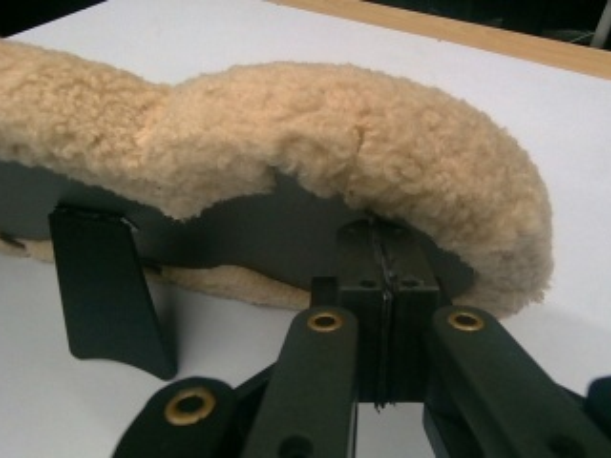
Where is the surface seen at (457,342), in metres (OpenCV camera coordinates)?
(0.024, 0.018, 0.063)

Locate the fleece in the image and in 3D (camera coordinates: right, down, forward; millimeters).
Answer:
(314, 134), at (2, -21, 91)

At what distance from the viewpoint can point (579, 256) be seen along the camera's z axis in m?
0.203

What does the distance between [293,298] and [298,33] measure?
0.324 m

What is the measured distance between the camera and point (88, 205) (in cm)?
14.4

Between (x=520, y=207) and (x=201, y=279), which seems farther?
(x=201, y=279)

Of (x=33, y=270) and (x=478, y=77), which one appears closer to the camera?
(x=33, y=270)

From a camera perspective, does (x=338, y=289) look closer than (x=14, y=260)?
Yes

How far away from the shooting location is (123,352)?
180 mm

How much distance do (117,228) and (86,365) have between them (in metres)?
0.081

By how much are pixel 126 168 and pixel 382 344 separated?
81 millimetres

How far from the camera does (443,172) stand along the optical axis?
3.26 inches

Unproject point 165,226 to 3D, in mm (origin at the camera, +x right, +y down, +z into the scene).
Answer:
(-50, -1, 153)

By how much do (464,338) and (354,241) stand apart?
0.115 feet

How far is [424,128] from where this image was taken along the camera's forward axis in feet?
0.269

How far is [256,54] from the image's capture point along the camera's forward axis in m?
0.388

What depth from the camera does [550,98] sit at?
30.3 cm

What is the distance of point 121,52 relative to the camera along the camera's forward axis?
41.3 cm
